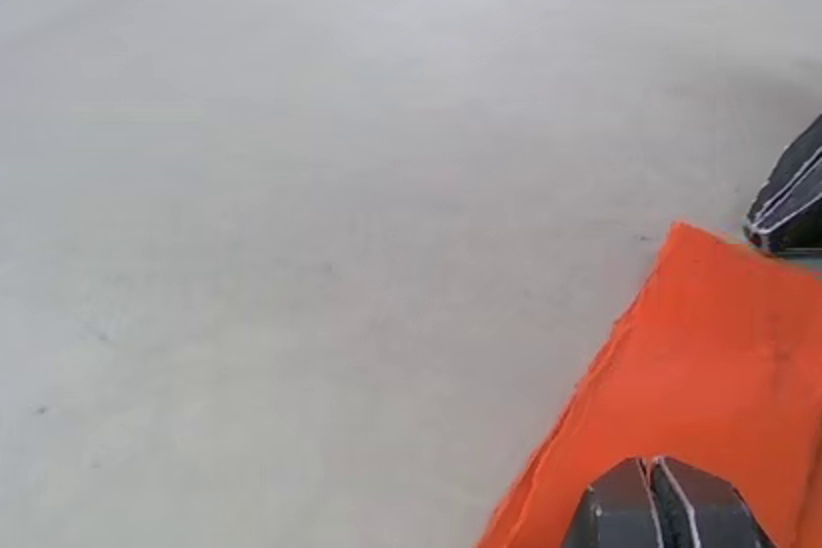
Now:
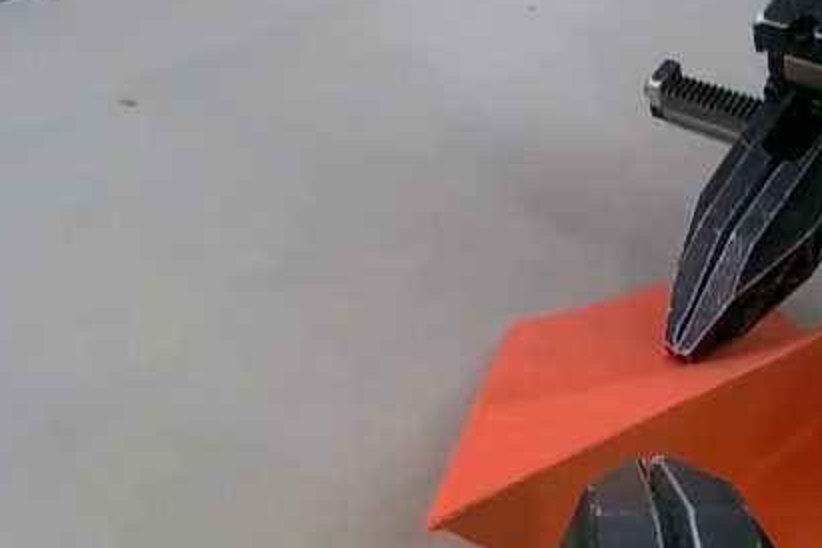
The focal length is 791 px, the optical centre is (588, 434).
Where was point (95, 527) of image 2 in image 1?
out of view
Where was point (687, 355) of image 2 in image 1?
moved
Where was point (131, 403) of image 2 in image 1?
out of view
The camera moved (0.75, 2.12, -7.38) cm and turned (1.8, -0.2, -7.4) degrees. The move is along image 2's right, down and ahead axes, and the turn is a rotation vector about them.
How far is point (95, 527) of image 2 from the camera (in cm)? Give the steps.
Match in image 1: out of view, so can't triangulate
Estimated depth ≈ 14.9 cm
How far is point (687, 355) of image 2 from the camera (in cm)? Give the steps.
Match in image 1: it moved, so can't triangulate
Estimated depth ≈ 18.8 cm
